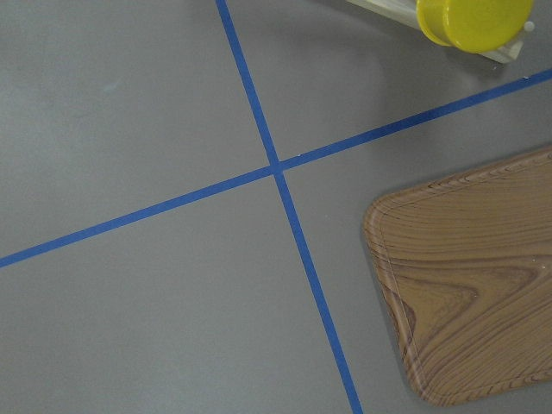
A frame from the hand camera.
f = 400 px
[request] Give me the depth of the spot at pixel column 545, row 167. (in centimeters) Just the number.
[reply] 38.7
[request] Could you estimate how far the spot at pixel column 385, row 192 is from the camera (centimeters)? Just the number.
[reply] 41.5
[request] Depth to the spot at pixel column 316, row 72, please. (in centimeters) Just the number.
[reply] 42.0
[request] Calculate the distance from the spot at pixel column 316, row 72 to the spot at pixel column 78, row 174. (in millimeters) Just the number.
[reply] 284
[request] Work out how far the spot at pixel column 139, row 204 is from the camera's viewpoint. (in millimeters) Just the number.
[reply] 440
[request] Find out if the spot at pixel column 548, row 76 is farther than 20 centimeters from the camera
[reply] yes
